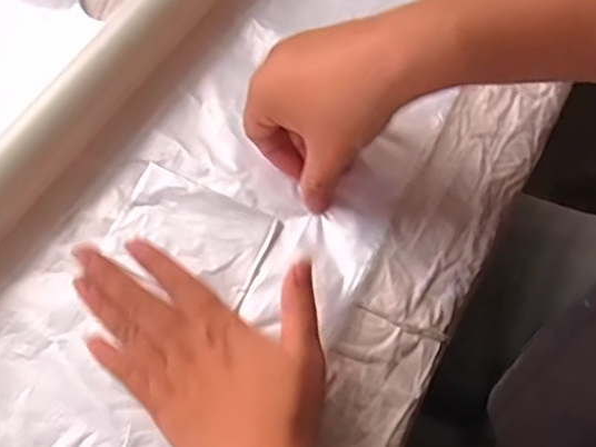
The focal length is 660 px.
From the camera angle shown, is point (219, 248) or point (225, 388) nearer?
point (225, 388)

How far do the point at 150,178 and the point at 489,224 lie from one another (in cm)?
20.1

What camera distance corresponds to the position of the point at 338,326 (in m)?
0.363

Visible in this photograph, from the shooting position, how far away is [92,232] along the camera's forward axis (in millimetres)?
385

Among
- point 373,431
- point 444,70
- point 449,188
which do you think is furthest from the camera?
point 449,188

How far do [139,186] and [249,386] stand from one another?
0.143 m

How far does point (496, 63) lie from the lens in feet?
0.984

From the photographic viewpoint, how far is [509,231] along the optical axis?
47.3 cm

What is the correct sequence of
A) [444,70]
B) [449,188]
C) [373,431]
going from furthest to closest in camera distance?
[449,188] → [373,431] → [444,70]

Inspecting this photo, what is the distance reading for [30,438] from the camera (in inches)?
13.80

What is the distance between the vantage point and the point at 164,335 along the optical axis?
1.105ft

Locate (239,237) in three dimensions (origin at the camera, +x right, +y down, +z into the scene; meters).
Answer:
(-0.033, 0.008, 0.378)

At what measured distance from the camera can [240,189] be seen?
39.1 cm

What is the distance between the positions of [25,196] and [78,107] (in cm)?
6.2

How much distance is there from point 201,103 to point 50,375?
0.180 m

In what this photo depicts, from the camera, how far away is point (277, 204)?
387 millimetres

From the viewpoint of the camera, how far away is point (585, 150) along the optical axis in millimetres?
545

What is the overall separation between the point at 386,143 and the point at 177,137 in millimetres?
127

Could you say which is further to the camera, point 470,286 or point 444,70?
point 470,286

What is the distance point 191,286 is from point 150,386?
0.180ft

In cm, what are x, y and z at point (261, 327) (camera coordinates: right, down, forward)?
(-2.0, 5.6, 35.7)

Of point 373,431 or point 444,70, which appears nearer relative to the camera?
point 444,70

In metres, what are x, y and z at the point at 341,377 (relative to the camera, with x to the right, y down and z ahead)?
(0.024, 0.083, 0.355)
